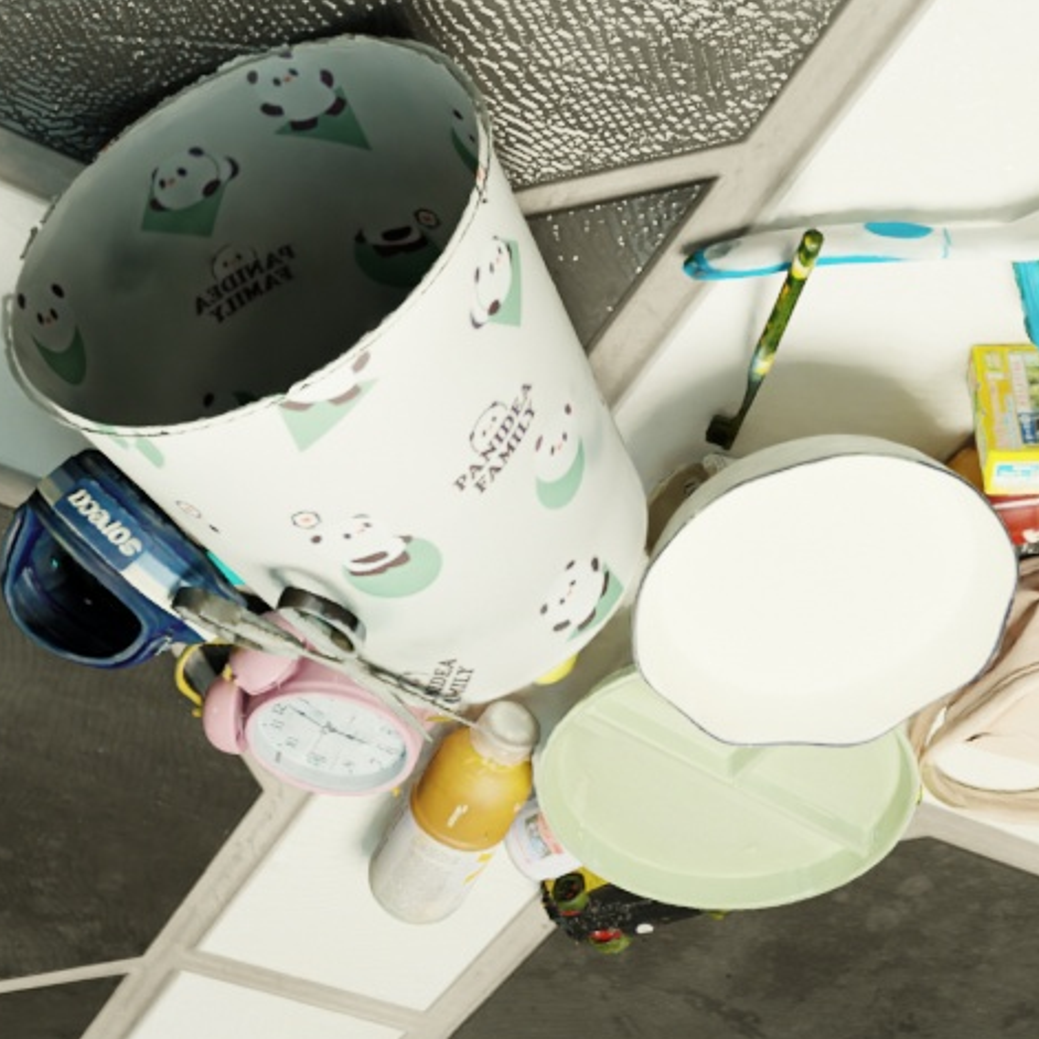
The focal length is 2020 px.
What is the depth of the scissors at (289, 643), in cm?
94.8
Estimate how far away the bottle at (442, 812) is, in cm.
128.6
